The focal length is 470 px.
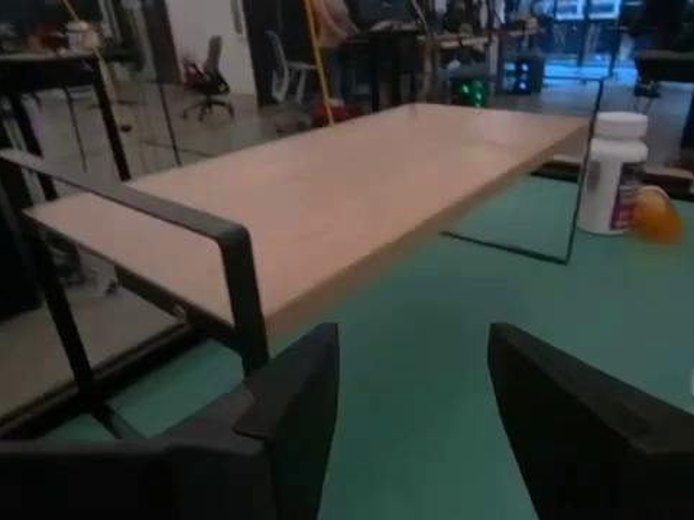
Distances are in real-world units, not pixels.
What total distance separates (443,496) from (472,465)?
0.027 m

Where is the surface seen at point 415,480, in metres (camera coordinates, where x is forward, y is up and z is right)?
(0.265, -0.127, 0.040)

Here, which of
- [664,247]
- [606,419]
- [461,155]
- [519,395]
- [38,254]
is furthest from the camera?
[664,247]

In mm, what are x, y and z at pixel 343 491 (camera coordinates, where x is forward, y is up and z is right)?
(263, -131, -2)

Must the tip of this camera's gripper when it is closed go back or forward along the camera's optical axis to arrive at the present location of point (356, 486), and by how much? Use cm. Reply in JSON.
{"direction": "forward", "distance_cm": 15.6}

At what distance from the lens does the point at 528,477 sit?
0.083m

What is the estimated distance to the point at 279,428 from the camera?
63 mm

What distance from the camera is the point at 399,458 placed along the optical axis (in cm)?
27.9

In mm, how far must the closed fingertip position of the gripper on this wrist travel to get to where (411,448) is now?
202

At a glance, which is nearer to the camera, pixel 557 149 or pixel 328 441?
pixel 328 441

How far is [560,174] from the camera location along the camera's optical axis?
0.709 metres

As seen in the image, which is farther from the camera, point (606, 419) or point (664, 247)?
point (664, 247)

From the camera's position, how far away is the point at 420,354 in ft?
1.194

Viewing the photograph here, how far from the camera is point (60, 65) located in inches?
93.52

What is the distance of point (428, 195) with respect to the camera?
0.261 m

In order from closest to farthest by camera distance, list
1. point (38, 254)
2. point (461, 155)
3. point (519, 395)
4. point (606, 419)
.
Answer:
point (606, 419), point (519, 395), point (38, 254), point (461, 155)

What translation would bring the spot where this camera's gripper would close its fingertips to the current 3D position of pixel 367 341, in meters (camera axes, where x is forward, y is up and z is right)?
(0.276, -0.047, 0.001)

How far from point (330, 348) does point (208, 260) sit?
4.60 inches

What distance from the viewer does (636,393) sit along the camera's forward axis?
6.7cm

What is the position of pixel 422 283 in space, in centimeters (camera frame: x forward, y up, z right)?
(46.0, -2.4, 7.5)

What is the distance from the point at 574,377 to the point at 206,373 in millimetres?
332

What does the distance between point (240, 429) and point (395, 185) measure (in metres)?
0.232

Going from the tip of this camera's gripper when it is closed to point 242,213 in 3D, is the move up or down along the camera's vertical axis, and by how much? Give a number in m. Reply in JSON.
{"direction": "up", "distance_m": 0.045}

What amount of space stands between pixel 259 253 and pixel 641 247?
0.461m

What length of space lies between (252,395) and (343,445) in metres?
0.239

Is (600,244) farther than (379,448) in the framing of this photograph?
Yes

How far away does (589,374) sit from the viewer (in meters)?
0.074
